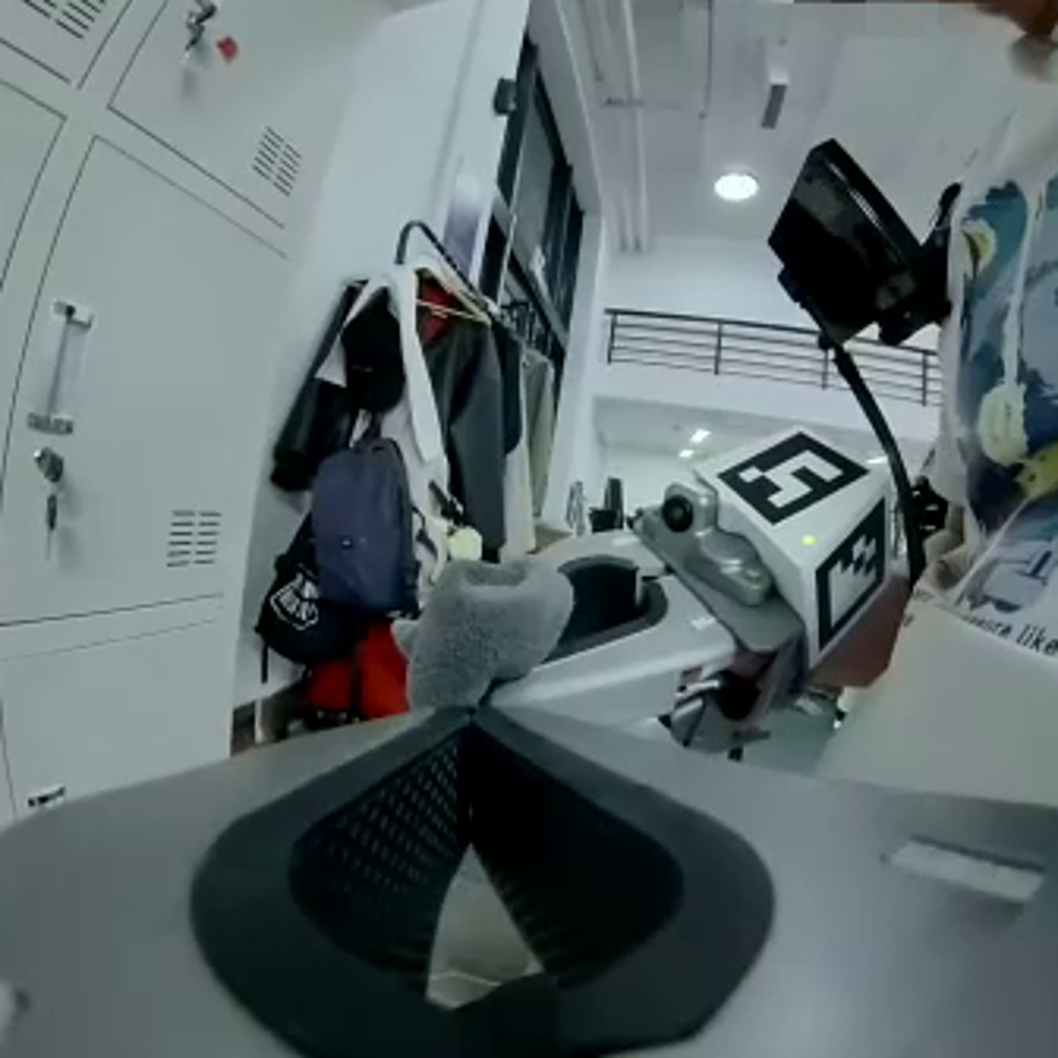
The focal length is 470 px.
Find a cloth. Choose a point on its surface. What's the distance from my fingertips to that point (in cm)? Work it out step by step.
Where the fingertips would meet: at (498, 702), depth ≈ 11.0 cm
Cloth: at (486, 621), depth ≈ 14.1 cm
Forward = object depth - fingertip depth = 14.1 - 11.0 = 3.1 cm
Right of the fingertips ≈ -0.2 cm
Down from the fingertips ≈ -1.2 cm
Distance = √(forward² + right² + down²) = √(3.1² + (-0.2)² + (-1.2)²) = 3.3 cm
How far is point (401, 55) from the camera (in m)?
1.36
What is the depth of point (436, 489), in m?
1.11
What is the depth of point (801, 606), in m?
0.16
